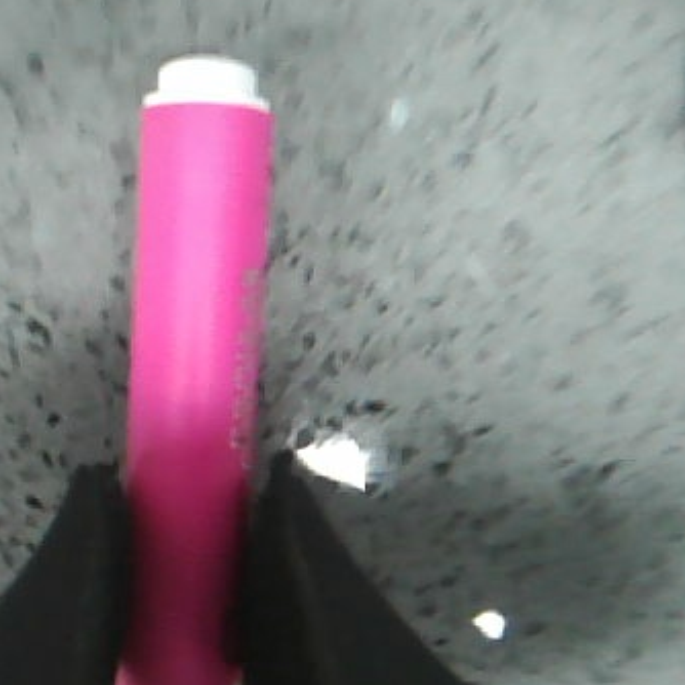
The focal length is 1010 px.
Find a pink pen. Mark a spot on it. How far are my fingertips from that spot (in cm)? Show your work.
Where the fingertips would meet: at (190, 548), depth ≈ 11.6 cm
Pink pen: at (204, 156), depth ≈ 10.4 cm
Forward = object depth − fingertip depth = 10.4 − 11.6 = -1.2 cm
Right of the fingertips ≈ 0.1 cm
Down from the fingertips ≈ -4.4 cm
Straight-line distance = √(forward² + right² + down²) = √((-1.2)² + 0.1² + (-4.4)²) = 4.6 cm
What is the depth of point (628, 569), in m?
0.140
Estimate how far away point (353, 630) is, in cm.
8.1
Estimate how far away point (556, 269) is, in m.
0.139
